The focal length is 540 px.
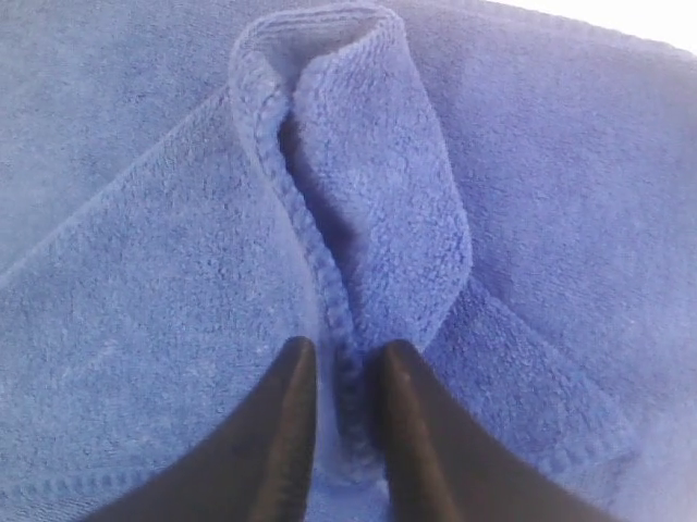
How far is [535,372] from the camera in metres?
0.15

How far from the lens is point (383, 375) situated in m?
0.11

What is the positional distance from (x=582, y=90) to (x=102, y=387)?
0.559 ft

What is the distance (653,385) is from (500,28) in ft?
0.37

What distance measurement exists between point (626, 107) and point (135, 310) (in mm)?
160

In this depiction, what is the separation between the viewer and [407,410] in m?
0.09

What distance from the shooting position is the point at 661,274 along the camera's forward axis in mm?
154

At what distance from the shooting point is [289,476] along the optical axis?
78 mm

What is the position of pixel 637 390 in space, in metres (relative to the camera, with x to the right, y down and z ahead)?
(0.081, 0.042, 0.151)

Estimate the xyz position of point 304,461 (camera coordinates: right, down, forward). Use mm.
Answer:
(-8, 41, 100)

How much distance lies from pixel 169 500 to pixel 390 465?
0.172 ft

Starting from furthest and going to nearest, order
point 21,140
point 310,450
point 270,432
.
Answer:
point 21,140 > point 310,450 > point 270,432

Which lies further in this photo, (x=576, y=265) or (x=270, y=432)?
(x=576, y=265)

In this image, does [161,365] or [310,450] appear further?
[161,365]

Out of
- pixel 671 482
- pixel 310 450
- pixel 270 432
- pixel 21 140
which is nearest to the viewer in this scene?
pixel 270 432

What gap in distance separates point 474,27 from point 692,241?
8.9 cm

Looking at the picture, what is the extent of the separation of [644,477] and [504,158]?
0.10 m

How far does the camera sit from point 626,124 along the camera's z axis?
0.16 meters

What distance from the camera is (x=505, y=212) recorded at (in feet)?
0.53

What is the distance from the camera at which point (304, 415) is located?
97 millimetres

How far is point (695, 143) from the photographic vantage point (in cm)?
15.5

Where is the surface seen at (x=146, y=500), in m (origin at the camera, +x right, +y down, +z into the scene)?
(-0.023, 0.030, 0.061)
